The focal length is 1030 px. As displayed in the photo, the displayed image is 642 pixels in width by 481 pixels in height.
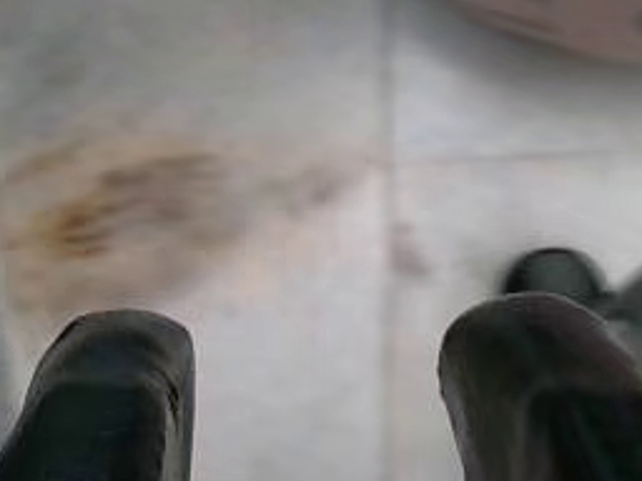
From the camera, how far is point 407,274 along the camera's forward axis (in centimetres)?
63.6

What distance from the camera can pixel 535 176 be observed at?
0.632 m

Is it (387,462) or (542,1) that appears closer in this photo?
(542,1)

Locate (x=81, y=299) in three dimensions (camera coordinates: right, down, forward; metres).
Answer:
(-0.155, 0.038, 0.650)

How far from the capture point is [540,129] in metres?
0.633

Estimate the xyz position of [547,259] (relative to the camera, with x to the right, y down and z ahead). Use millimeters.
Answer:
(135, 12, 621)

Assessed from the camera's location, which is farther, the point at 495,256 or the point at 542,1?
the point at 495,256

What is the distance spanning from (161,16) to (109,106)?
6.6 cm

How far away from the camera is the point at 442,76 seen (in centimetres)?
63.9

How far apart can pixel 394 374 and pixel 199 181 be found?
0.173 metres

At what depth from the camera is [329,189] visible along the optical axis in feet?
2.105

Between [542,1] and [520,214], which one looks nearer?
[542,1]

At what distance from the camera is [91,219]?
0.651m

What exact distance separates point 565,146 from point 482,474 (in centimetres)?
56.0

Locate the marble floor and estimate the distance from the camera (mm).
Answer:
(194, 194), 647 mm

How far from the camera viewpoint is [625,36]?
1.778 feet

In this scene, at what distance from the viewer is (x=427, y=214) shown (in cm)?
63.7

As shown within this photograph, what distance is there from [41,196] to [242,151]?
135 mm
